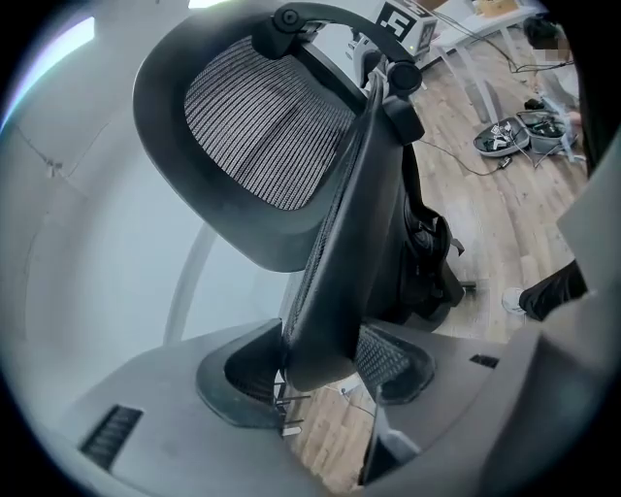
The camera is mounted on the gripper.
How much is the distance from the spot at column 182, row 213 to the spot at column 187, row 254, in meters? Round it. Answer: approx. 0.42 meters
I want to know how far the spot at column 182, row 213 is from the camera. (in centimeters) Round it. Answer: approx. 115 centimeters
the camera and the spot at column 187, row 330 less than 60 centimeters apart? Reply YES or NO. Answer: NO
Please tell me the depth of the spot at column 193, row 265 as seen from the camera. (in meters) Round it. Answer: approx. 1.18 meters
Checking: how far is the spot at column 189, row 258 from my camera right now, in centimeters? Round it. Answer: approx. 115 centimeters
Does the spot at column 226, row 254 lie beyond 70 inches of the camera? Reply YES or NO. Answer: NO
